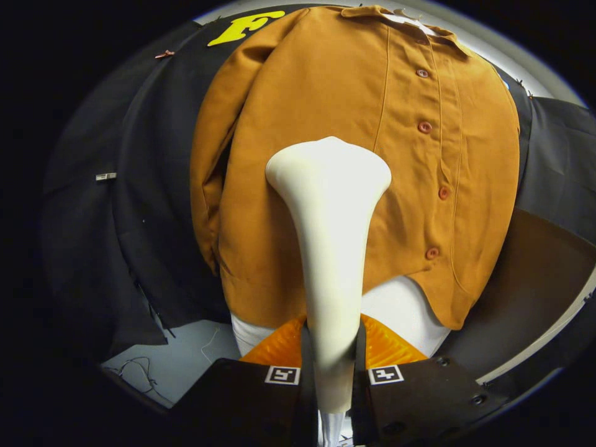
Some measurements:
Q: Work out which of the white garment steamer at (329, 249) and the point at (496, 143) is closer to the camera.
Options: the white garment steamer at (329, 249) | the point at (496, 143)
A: the white garment steamer at (329, 249)
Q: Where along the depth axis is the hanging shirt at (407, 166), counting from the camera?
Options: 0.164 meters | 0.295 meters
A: 0.164 meters
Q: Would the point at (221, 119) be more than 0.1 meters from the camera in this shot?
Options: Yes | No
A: Yes
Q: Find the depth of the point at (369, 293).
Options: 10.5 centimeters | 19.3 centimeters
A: 19.3 centimeters
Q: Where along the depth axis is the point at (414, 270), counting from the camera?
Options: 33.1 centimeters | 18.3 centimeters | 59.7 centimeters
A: 18.3 centimeters
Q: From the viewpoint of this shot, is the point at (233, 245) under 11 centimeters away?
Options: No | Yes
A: No
